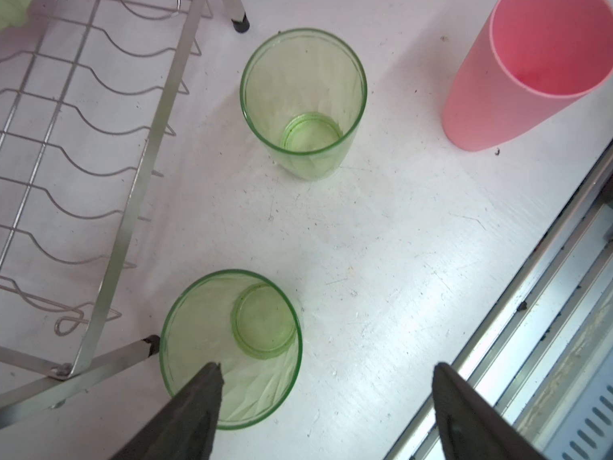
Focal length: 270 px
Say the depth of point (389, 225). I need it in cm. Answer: 24.9 centimeters
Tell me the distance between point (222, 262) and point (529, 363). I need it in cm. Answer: 28.8 centimeters
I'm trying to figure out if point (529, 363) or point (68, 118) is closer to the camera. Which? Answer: Point (529, 363)
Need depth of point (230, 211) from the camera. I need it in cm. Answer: 26.5 centimeters
